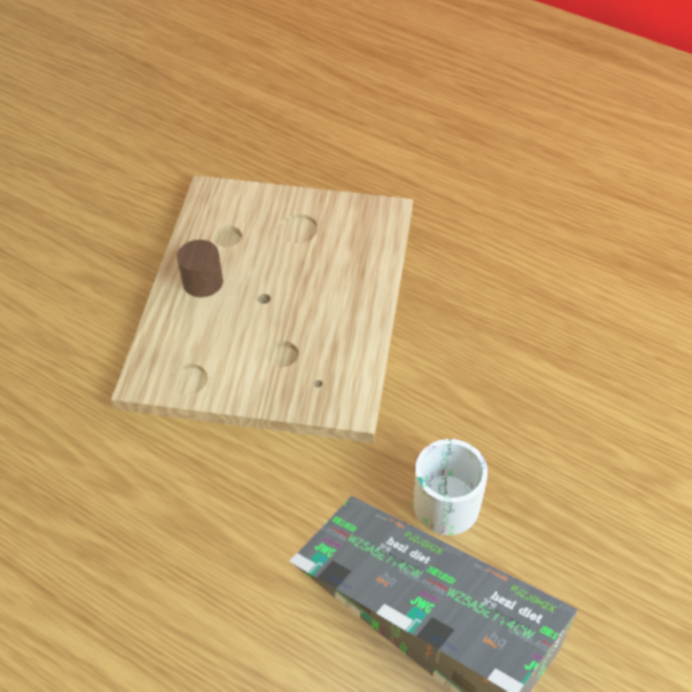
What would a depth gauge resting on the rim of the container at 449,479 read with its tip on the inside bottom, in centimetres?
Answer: 4 cm
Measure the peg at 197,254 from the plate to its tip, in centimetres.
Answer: 3 cm
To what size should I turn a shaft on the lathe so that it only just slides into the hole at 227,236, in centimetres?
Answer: 2 cm
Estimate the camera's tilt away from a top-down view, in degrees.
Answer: 37 deg
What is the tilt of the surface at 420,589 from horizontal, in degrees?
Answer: 21 deg
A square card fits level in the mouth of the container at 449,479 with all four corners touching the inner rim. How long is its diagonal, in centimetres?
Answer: 4 cm
